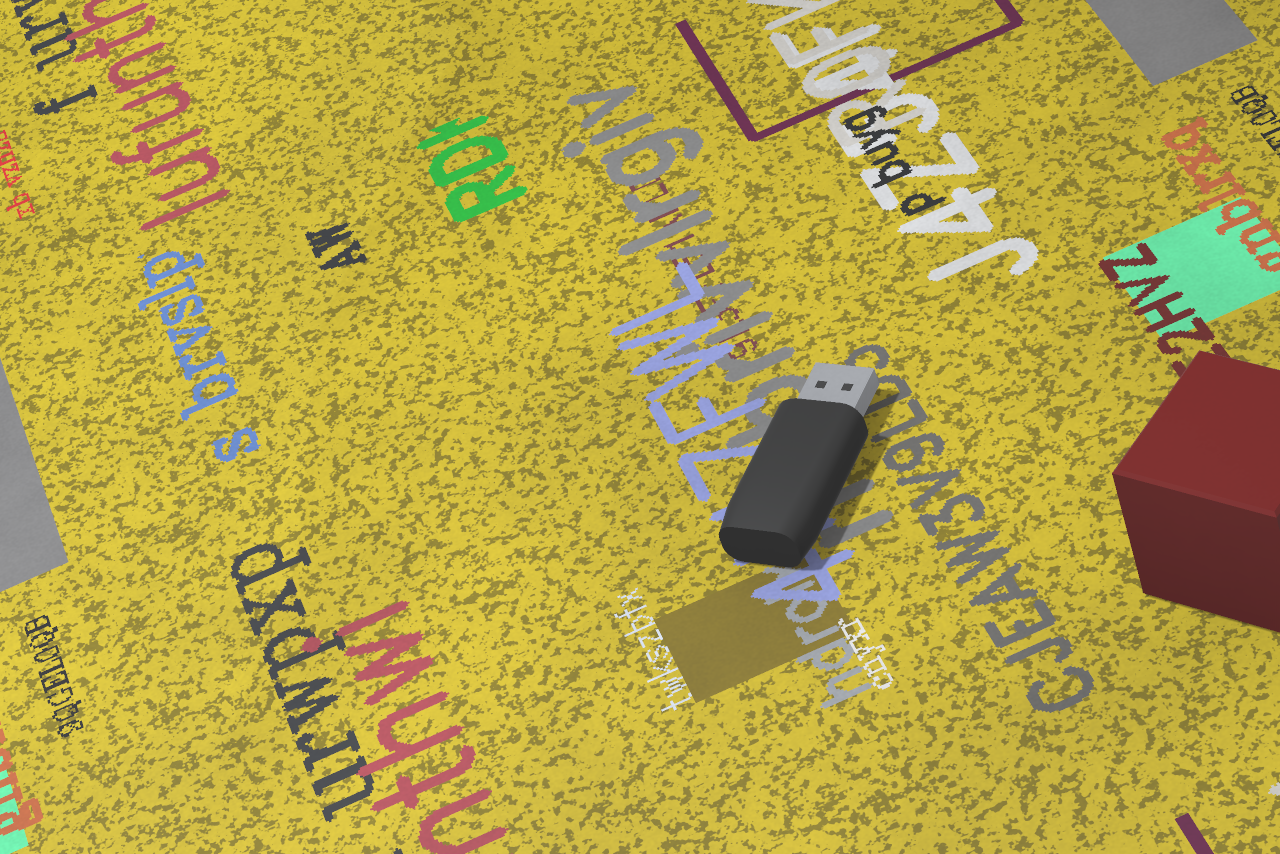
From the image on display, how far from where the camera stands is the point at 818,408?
2.338 ft

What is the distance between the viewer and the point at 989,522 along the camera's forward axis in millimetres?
695

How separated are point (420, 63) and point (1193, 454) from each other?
0.25 meters

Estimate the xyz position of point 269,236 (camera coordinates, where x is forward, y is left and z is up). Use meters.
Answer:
(0.809, 0.076, 0.039)

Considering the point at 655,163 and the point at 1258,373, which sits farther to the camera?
the point at 655,163

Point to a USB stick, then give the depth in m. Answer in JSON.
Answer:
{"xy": [799, 468], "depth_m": 0.703}

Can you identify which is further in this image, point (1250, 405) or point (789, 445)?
point (789, 445)

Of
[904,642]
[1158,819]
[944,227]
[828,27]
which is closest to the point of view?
[1158,819]

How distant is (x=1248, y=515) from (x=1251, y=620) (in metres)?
0.03

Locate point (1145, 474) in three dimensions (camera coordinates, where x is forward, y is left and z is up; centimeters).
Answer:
(64.9, -8.4, -0.8)

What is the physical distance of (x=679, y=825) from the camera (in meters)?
0.66

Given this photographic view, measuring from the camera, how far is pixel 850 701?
0.67 meters

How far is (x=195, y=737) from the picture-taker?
70.9 centimetres

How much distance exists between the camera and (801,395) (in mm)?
721

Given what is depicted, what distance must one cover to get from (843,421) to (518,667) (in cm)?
7.4

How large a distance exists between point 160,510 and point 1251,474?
0.734 ft

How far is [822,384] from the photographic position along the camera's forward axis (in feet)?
2.37

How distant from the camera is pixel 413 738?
695mm
